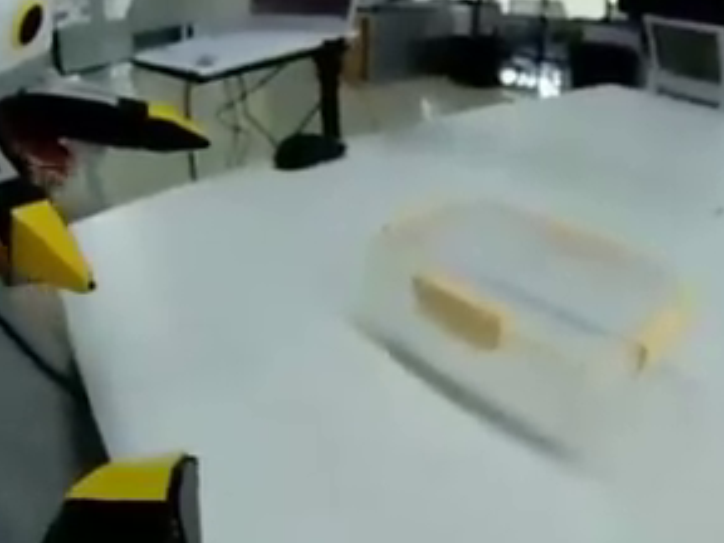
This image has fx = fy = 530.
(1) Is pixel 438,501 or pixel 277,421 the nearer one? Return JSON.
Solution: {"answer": "pixel 438,501"}
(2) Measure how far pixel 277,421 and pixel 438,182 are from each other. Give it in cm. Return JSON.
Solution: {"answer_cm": 37.6}
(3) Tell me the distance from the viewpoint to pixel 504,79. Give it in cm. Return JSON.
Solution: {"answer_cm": 469.1}
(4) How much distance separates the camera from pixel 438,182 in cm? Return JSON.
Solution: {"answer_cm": 59.2}
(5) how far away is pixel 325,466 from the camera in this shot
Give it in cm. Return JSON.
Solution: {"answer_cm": 26.3}
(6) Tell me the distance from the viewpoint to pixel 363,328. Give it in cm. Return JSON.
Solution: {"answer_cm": 36.3}
